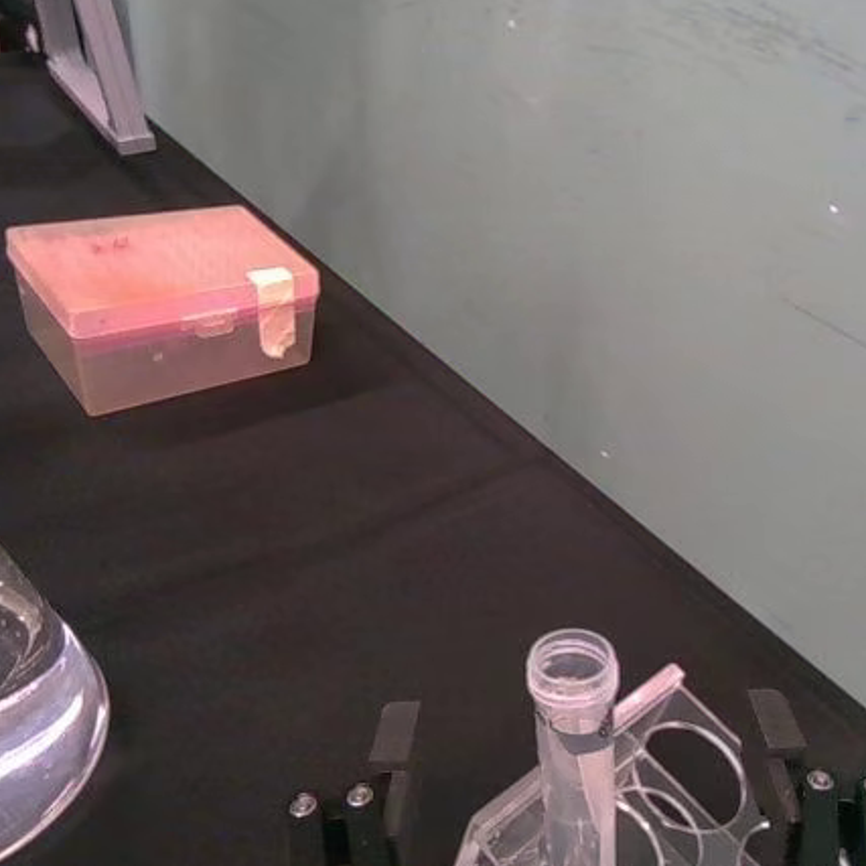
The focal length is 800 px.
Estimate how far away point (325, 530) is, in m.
0.35
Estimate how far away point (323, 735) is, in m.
0.28
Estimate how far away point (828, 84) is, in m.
0.59
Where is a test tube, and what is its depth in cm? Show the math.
Location: (572, 670)
Edges: (540, 757), (613, 757)
Apparent size = 613 - 540 = 73 px
True size ≈ 1.6 cm
Distance = focal length · true size / apparent size = 800 · 1.6 / 73 = 17.5 cm
